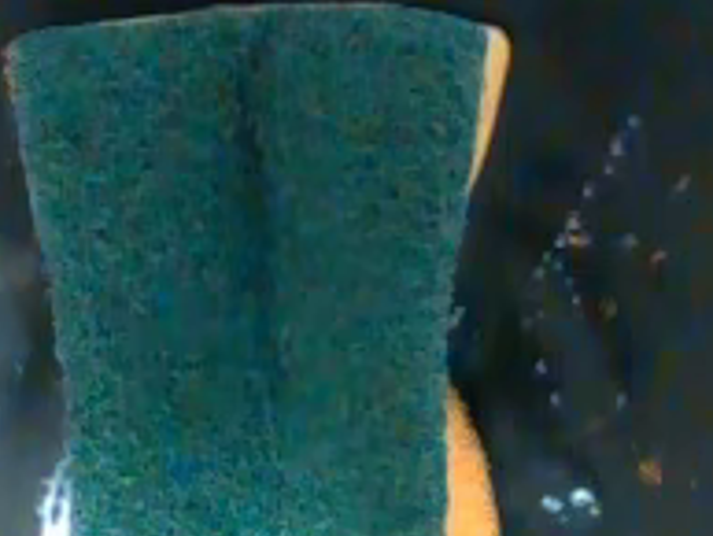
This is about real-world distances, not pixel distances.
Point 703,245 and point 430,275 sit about 4.2 cm from each other.
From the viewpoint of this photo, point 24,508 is 16.1 cm away.
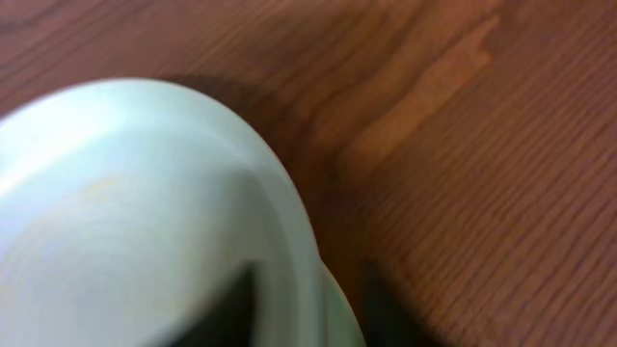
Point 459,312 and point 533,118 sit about 9.3 cm from each other.
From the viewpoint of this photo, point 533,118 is 14.0 cm away.
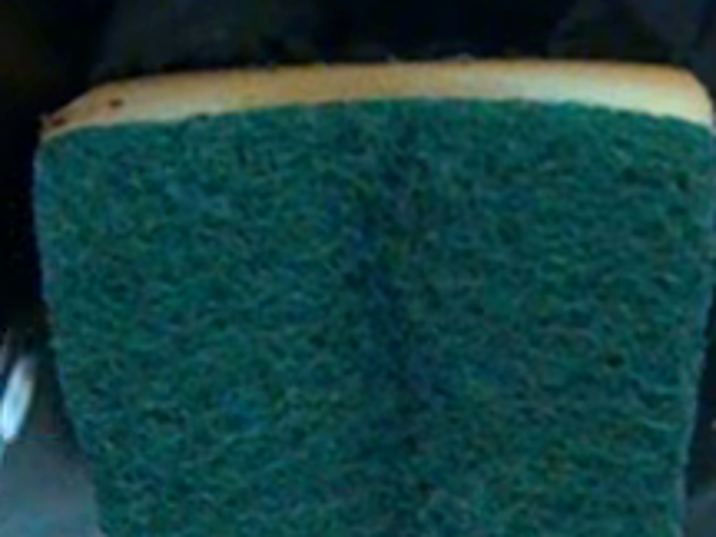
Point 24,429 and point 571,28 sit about 7.4 cm from each other.
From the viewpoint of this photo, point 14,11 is 9.3 cm away.
